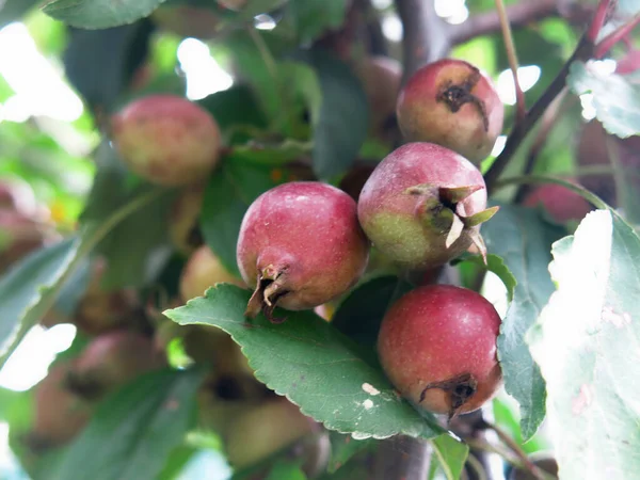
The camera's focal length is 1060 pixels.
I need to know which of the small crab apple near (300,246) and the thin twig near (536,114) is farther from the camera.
the thin twig

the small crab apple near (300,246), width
2.8 cm

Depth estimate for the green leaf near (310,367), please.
23.3 cm

